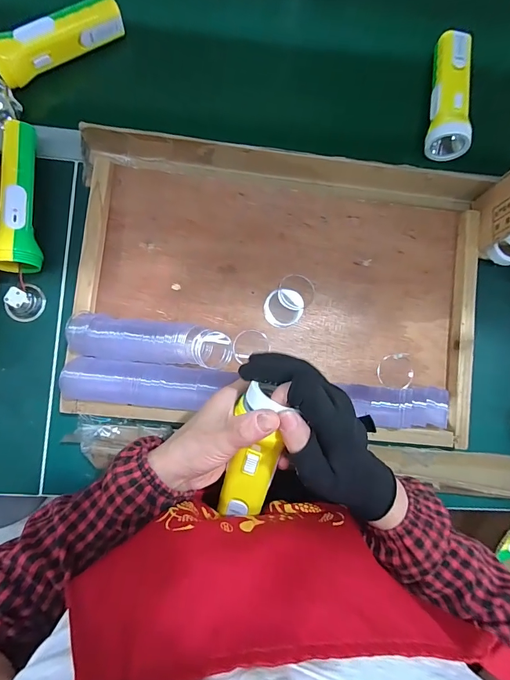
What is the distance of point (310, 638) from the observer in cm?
19.6

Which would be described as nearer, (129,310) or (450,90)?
(129,310)

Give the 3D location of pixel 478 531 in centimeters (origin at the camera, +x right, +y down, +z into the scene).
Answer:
(37.9, 32.6, 62.5)

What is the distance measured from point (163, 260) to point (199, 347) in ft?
0.389

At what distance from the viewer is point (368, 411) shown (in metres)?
0.405

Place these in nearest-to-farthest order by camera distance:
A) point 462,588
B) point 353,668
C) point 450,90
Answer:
point 353,668, point 462,588, point 450,90

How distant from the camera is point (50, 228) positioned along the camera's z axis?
16.59 inches

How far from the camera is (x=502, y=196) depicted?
1.405 feet

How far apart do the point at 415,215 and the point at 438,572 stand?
15.54 inches

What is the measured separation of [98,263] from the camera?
0.417 m

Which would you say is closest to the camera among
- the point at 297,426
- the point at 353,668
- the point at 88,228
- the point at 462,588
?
the point at 353,668

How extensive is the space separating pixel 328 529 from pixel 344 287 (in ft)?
0.925

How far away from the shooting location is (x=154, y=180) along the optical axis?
43.6 cm

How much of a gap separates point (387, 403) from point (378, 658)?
0.814 ft

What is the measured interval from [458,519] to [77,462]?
0.641 meters

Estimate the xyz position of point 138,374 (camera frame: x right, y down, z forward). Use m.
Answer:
(-0.132, 0.039, 0.405)

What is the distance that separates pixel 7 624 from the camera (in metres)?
0.268

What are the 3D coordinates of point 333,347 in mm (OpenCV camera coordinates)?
(99, 10, 453)

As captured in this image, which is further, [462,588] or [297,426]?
[462,588]

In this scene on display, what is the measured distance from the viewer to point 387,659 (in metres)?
0.197

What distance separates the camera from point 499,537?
604 mm

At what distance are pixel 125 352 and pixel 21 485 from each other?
0.205m

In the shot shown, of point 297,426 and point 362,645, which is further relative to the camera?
point 297,426
